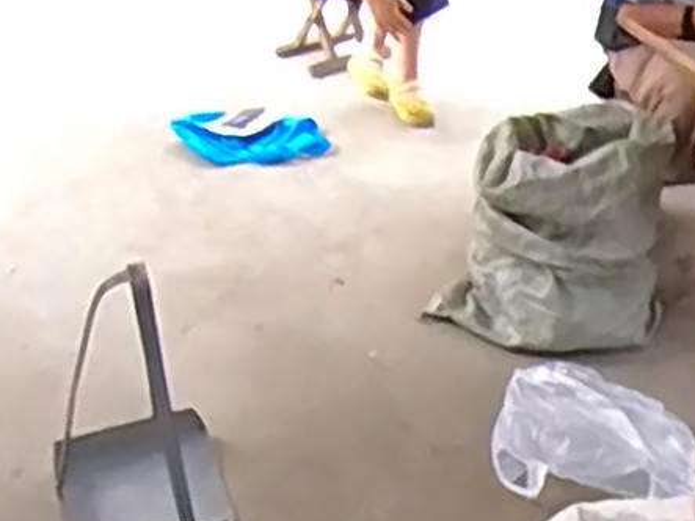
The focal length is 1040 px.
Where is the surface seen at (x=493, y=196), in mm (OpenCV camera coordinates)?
(315, -137, 2239)

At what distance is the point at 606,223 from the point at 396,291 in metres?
0.483

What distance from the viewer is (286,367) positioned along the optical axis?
214.5cm

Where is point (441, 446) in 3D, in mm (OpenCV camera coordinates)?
(179, 354, 1971)

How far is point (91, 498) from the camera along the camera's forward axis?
1.773m

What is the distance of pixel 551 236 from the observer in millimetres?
2227

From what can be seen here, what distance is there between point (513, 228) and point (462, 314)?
0.726 feet

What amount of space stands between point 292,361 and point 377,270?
0.347 meters

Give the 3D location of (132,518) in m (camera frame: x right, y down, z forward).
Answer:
(-0.380, 0.456, 1.829)

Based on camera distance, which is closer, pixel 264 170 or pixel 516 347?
pixel 516 347

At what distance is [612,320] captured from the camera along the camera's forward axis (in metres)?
2.201

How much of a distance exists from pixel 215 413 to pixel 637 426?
803 mm

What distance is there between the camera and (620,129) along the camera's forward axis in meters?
2.432

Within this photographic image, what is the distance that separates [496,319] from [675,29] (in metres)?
0.799

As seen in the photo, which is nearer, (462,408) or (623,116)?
(462,408)

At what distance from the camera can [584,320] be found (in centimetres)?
217.4

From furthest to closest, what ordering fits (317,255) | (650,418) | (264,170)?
(264,170)
(317,255)
(650,418)

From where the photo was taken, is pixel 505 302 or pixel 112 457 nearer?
pixel 112 457

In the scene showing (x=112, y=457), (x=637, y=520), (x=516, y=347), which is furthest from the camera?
(x=516, y=347)

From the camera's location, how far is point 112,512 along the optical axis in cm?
180.5

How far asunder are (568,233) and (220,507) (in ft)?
3.077

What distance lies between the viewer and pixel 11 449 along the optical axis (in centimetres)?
185.9

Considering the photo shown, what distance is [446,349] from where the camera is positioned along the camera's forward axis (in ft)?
7.126
